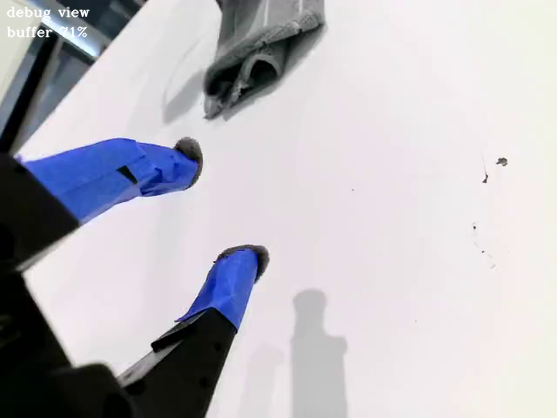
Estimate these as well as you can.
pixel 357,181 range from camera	186 millimeters
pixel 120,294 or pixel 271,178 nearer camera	Pixel 271,178
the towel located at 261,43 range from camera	251 millimeters
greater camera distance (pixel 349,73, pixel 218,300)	Pixel 349,73
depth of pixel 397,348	146 millimeters
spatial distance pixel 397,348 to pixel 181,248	153 millimeters
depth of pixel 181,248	252 millimeters
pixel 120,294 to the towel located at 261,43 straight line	193 millimeters
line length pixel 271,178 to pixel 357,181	56 millimeters
